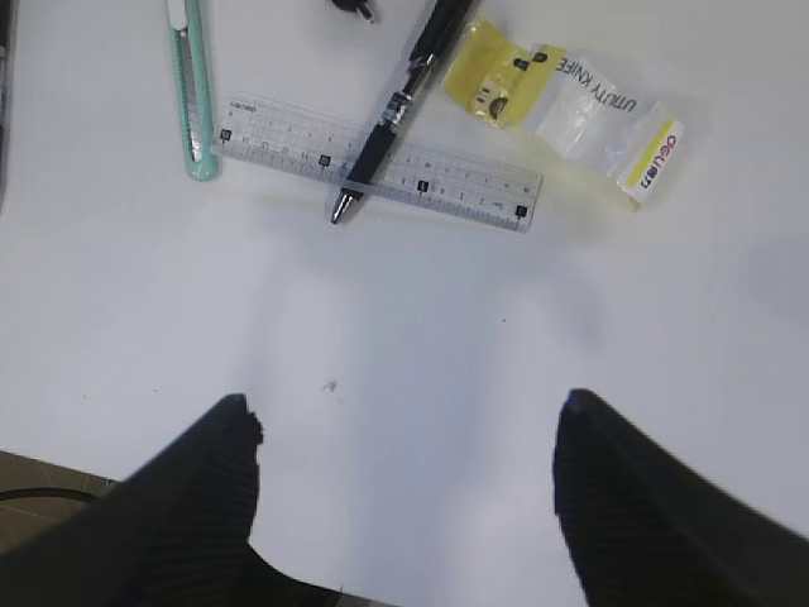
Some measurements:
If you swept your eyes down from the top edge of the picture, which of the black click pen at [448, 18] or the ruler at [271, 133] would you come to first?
the black click pen
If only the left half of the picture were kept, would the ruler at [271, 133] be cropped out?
no
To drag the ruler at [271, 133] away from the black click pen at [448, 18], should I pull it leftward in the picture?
yes
